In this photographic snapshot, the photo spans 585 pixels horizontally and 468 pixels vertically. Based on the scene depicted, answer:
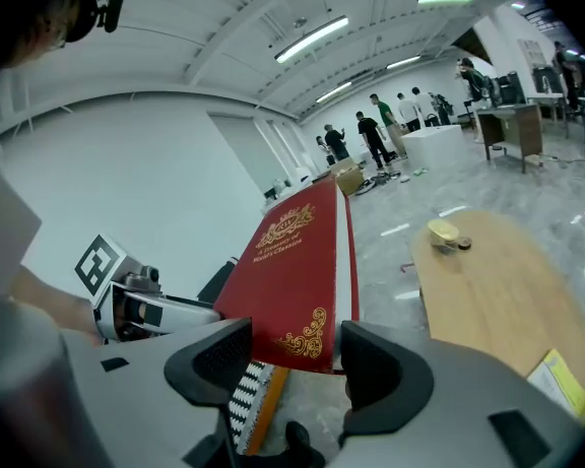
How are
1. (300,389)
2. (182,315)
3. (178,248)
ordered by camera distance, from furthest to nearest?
(178,248) → (300,389) → (182,315)

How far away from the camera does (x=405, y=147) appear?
2.706 metres

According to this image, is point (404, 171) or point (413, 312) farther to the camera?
point (404, 171)

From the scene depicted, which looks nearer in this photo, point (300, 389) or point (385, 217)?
point (300, 389)

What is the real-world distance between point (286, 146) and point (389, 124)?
2.579 metres

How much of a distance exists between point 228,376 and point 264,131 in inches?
153.15

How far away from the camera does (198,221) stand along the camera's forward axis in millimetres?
1234

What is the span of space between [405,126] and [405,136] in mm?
1129

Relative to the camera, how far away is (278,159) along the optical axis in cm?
324.4

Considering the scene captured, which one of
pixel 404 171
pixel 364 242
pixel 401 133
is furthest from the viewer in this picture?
pixel 401 133

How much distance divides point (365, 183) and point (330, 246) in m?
3.099

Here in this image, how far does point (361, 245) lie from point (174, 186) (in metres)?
1.851

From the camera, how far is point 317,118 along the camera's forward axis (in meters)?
4.556

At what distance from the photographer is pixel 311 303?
0.092m

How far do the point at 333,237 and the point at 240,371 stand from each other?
11.2 centimetres

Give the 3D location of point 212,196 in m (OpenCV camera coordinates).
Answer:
(-0.796, -0.385, 1.435)

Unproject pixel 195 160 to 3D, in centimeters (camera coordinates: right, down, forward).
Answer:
(-99.9, -77.1, 138.0)

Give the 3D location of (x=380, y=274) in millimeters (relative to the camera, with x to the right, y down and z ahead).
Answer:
(675, 304, 1051)

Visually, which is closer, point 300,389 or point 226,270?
point 300,389

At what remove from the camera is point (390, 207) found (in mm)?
1758

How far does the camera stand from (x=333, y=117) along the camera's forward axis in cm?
434.5

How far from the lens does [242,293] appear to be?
0.425 feet

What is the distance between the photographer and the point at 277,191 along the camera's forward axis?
2.233 metres
